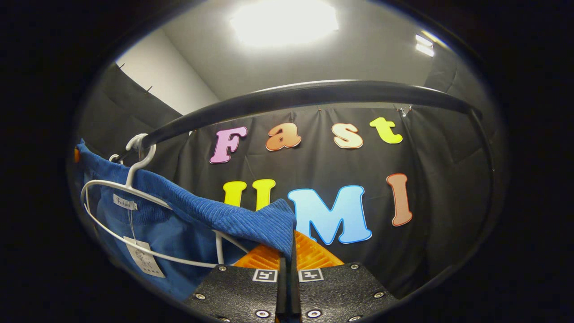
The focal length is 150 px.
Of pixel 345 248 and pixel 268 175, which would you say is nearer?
pixel 345 248

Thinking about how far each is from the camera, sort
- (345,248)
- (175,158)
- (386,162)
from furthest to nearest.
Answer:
(175,158)
(386,162)
(345,248)

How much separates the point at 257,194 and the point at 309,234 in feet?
1.091

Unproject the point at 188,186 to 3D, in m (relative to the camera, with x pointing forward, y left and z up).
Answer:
(0.758, 0.650, -0.162)

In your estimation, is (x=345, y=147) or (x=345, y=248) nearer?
(x=345, y=248)

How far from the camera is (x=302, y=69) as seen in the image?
1.540 m

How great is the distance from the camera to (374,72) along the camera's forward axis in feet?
4.403

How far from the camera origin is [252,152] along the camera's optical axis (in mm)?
856

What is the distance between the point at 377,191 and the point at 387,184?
7.4 cm

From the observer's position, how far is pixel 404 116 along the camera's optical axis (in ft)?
2.499

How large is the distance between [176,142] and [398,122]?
68.58 inches

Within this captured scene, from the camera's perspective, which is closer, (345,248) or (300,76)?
(345,248)

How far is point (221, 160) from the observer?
855 mm

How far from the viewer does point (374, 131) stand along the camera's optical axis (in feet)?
2.545

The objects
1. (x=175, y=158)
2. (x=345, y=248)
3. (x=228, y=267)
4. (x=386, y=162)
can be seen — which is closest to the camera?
(x=228, y=267)

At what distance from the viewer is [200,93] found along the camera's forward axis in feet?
5.254

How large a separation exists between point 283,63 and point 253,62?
40.7 cm

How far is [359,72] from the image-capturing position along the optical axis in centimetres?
142.0

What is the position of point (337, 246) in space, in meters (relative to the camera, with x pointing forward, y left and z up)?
(0.473, -0.202, -0.378)

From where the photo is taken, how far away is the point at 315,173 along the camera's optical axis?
0.683m

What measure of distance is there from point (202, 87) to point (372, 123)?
7.551 ft

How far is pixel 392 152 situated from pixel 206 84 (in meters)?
2.592

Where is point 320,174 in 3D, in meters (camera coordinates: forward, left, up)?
(0.676, -0.154, -0.054)
